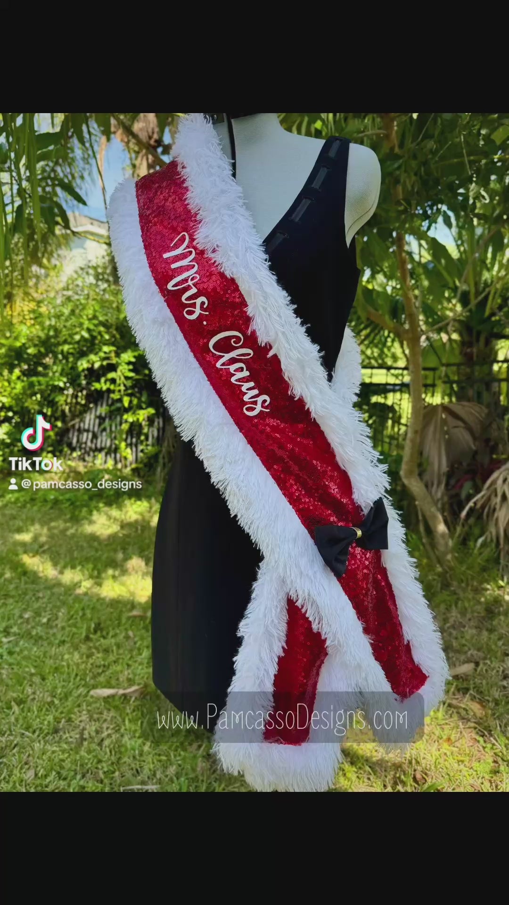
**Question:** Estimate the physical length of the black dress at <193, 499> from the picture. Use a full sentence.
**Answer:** Along its longest axis, the black dress at <193, 499> measures 33.9 inches.

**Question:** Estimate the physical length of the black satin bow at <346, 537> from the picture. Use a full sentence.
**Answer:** Along its longest axis, the black satin bow at <346, 537> measures 4.2 inches.

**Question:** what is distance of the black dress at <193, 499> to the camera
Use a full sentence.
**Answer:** The range from the camera to the black dress at <193, 499> is 39.6 inches.

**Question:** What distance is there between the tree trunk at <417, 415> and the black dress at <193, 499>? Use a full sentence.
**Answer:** The segment joining the tree trunk at <417, 415> and the black dress at <193, 499> has a length of 46.4 inches.

